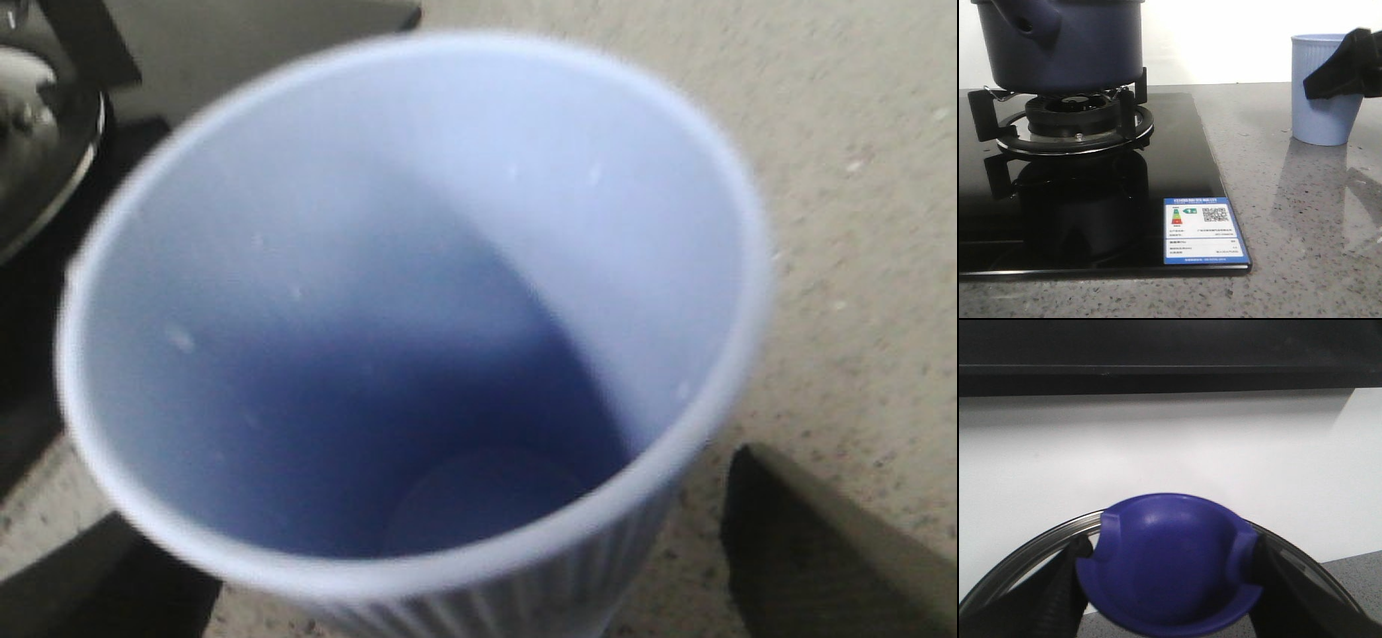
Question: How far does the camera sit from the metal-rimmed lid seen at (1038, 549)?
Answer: 15.2 cm

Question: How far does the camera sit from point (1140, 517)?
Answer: 12.2 cm

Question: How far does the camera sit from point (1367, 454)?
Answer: 45.5 cm

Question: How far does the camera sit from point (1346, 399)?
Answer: 40.4 cm

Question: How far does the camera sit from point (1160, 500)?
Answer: 12.7 cm

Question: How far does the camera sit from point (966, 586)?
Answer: 35.2 cm

